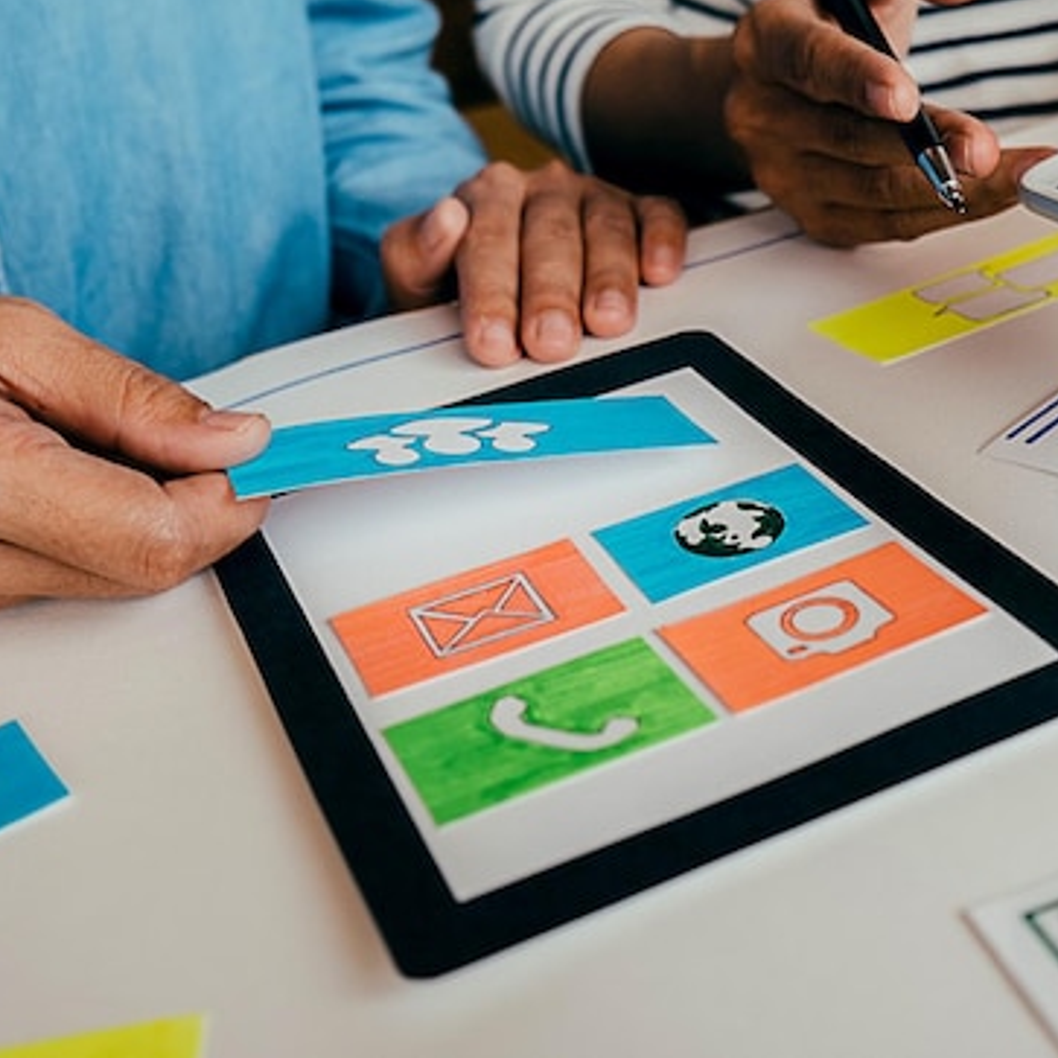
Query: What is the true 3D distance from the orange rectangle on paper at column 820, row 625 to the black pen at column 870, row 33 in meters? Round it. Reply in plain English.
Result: Straight-line distance, the orange rectangle on paper at column 820, row 625 to the black pen at column 870, row 33: 0.26 meters.
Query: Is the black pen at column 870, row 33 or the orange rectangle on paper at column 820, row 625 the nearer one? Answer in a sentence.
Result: Of the black pen at column 870, row 33 and the orange rectangle on paper at column 820, row 625, nearest the camera position is the orange rectangle on paper.
